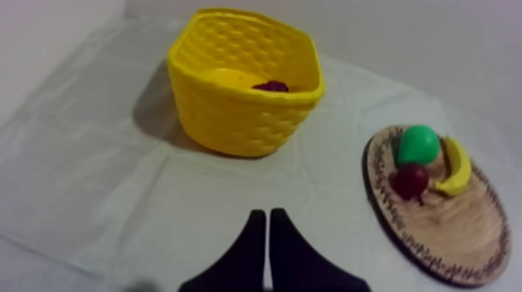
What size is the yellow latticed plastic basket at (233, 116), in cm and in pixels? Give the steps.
Physical size ≈ 17.9 cm
Opposite edges: (168, 54), (310, 112)
Size in the image = sqrt((310 - 168)^2 + (112 - 54)^2) = 153 px
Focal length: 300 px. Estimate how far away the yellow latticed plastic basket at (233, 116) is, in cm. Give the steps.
Distance = focal length * physical size / size in the image = 300 * 17.9 / 153 = 35.1 cm
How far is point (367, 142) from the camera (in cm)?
47.6
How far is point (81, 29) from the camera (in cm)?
49.3
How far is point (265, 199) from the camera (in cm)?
35.7
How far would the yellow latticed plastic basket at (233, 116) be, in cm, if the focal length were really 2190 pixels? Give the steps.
Distance = focal length * physical size / size in the image = 2190 * 17.9 / 153 = 256.2 cm
